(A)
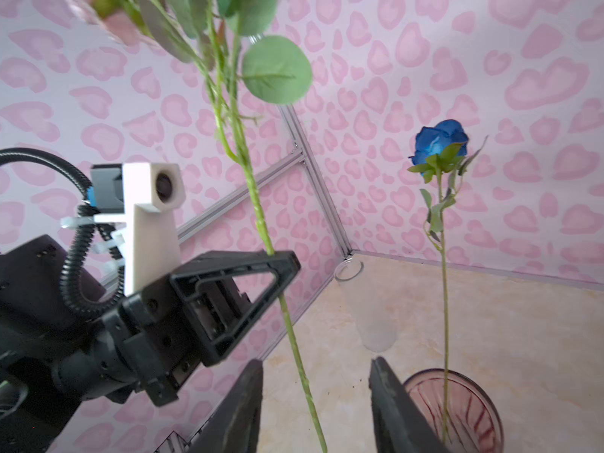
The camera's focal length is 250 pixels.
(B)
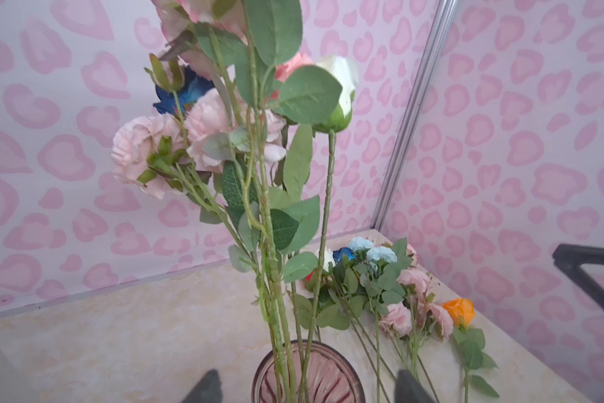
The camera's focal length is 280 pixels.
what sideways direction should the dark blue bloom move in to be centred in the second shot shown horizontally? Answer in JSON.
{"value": "right"}
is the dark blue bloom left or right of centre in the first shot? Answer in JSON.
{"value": "right"}
